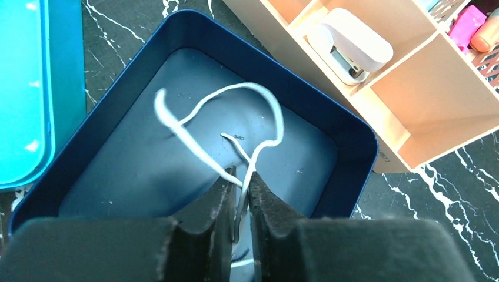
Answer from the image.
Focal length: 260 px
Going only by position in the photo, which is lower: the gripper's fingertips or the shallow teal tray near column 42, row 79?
the gripper's fingertips
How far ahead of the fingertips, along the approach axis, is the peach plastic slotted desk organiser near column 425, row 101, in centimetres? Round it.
9 centimetres
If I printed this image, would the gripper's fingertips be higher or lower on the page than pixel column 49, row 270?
higher
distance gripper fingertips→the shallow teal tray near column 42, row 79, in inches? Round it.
5 inches
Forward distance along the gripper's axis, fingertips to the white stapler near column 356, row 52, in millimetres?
101 millimetres
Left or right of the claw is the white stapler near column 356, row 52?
right
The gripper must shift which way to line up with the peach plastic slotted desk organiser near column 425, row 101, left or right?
right
